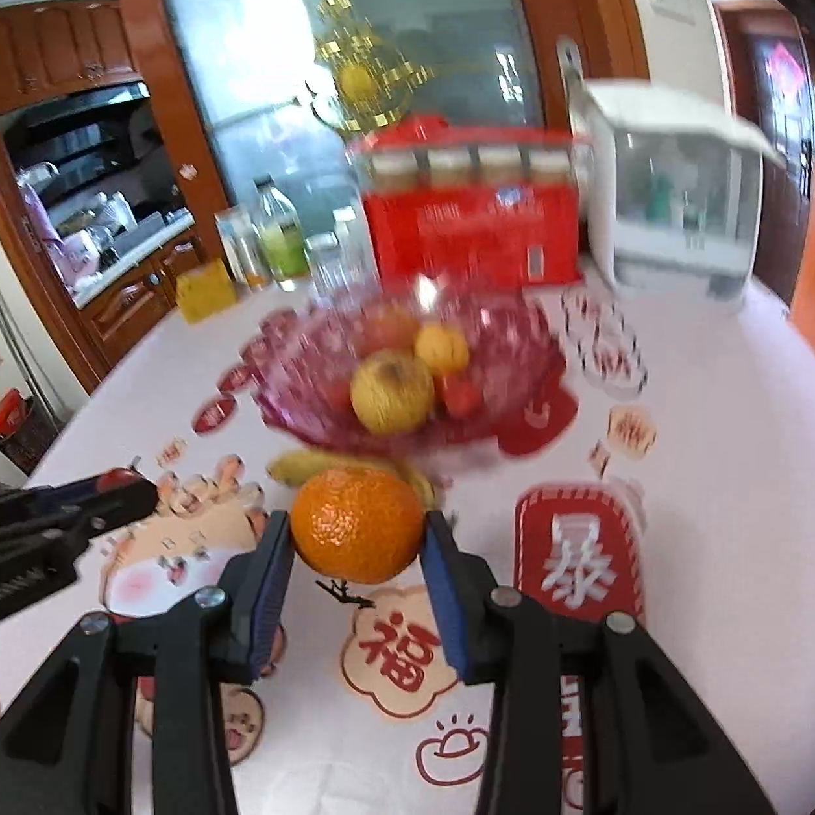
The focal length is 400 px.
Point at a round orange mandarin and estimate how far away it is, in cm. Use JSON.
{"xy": [356, 523], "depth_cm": 10.5}
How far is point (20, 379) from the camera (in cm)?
110.4
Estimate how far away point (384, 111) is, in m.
0.51
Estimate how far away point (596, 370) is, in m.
0.36
